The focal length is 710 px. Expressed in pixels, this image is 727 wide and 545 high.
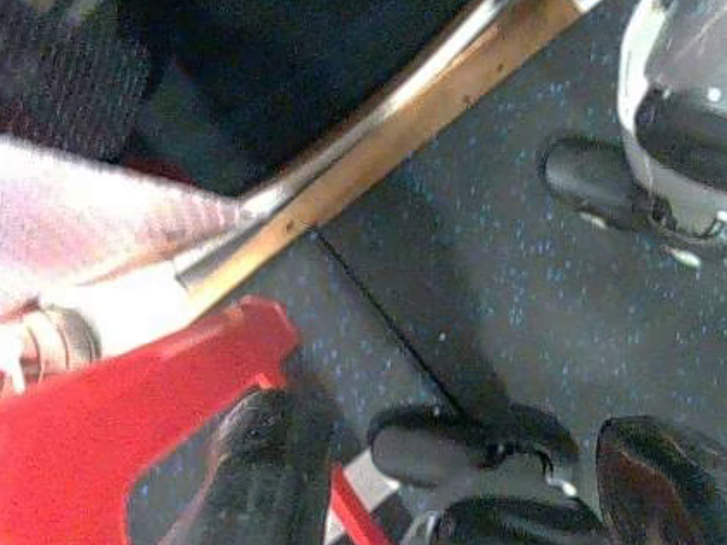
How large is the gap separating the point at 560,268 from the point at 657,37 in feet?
1.253

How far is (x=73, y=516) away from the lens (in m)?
0.278

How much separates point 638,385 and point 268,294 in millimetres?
355

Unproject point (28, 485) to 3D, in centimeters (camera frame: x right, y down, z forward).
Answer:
(-12.8, 8.2, 27.4)

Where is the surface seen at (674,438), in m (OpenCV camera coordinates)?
(0.038, 0.020, 0.083)

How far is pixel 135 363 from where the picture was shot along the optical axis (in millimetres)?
395

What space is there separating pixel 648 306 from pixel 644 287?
0.057 ft

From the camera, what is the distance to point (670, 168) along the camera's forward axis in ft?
1.007

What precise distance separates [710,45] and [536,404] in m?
0.448

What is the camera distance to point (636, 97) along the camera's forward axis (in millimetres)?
299

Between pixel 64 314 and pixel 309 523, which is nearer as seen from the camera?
pixel 309 523

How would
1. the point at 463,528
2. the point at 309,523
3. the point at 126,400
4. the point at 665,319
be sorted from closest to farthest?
1. the point at 309,523
2. the point at 463,528
3. the point at 126,400
4. the point at 665,319

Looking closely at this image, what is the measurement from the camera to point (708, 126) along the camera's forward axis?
0.902 feet

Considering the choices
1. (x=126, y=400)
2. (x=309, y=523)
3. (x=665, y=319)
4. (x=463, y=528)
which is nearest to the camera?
(x=309, y=523)

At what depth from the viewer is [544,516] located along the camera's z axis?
283 mm

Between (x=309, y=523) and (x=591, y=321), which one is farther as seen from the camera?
(x=591, y=321)

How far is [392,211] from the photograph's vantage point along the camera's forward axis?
0.671 metres

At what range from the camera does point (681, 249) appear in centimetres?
60.1

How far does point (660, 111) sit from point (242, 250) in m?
0.508

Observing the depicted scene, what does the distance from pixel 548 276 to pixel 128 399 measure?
0.408m

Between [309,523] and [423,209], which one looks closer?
[309,523]

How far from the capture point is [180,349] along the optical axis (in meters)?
0.449

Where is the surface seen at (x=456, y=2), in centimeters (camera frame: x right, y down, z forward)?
(8.1, -23.2, 61.8)
